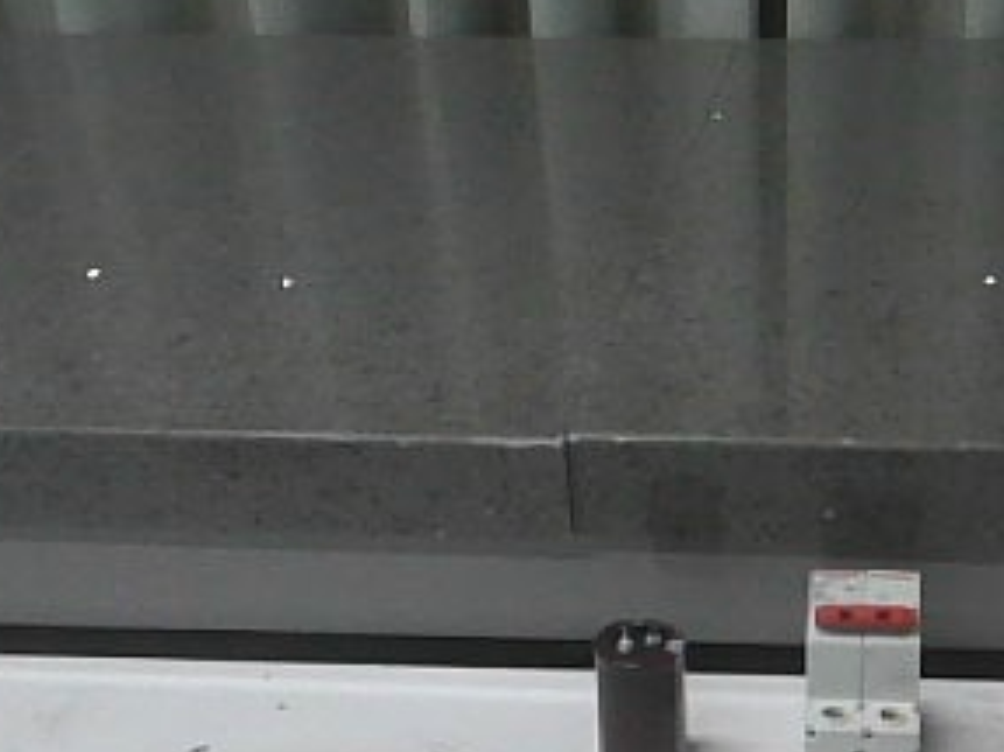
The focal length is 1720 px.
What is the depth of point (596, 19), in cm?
117.0
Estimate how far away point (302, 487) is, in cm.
60.3
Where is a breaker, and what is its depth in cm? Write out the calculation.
Position in the image: (865, 634)
Edge pixels: (809, 704), (918, 704)
Apparent size = 918 - 809 = 109 px
Actual size ≈ 3.4 cm
Depth = focal length · actual size / apparent size = 1720 · 3.4 / 109 = 53.7 cm
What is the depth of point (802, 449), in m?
0.580
